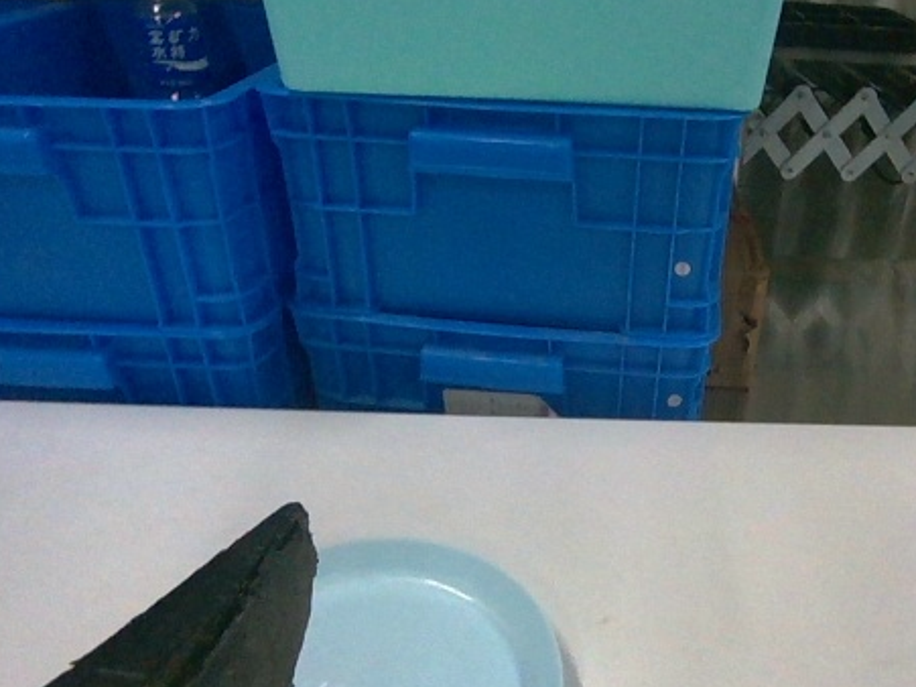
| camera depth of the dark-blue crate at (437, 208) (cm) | 54.5 |
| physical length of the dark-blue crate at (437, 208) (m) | 0.295 |
